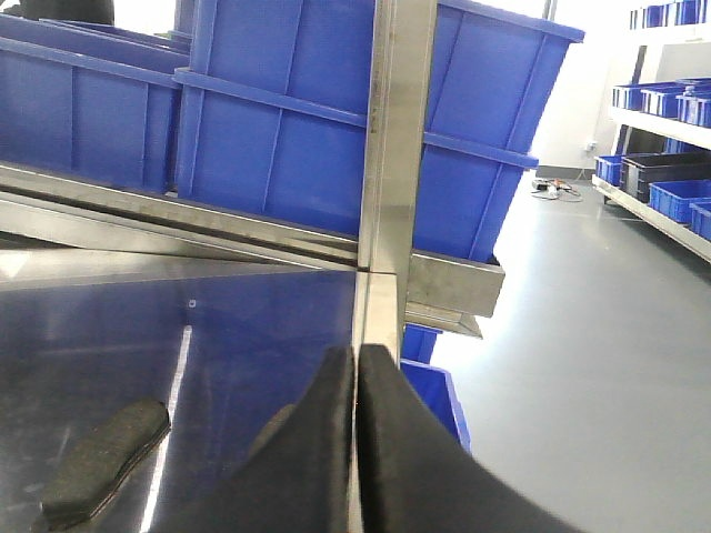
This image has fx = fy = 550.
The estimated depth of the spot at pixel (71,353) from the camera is 45.4 cm.
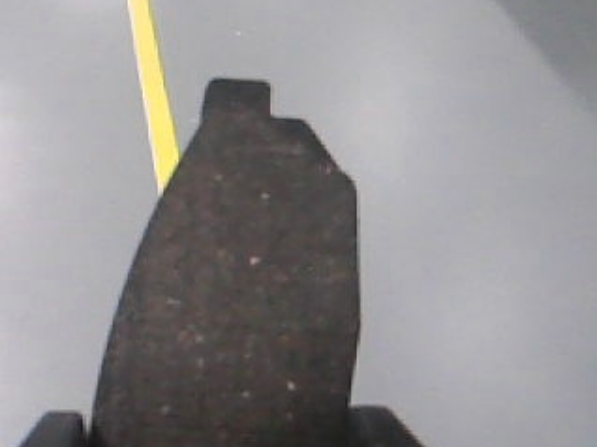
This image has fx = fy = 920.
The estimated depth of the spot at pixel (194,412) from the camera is 12.1 cm.
